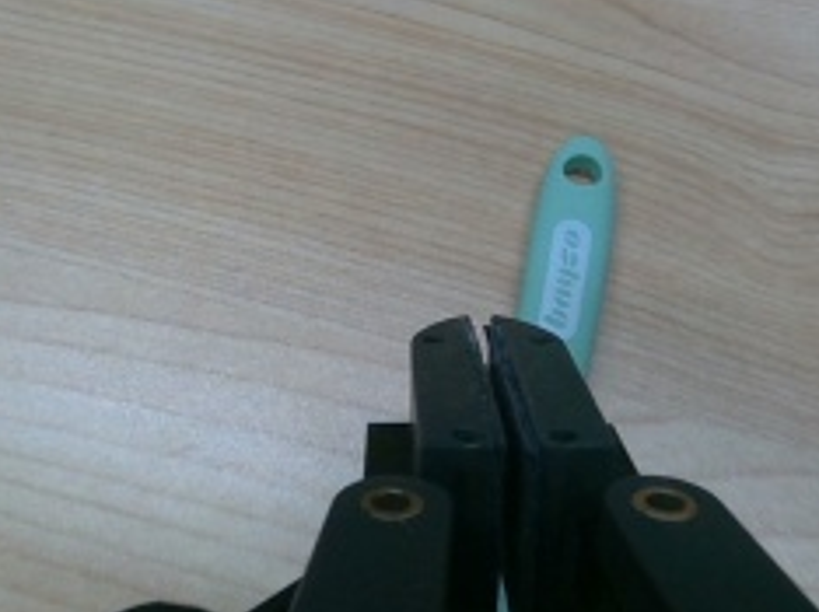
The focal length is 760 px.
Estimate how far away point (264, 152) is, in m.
0.159
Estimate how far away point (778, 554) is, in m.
0.129
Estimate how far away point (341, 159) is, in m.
0.158
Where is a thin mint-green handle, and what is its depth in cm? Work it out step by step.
Position in the image: (561, 288)
Endpoints: (529, 245), (608, 258)
Size in the image = sqrt((608 - 529)^2 + (258 - 245)^2) = 80 px
Real size: about 1.5 cm
Depth = focal length * real size / size in the image = 760 * 1.5 / 80 = 14.2 cm
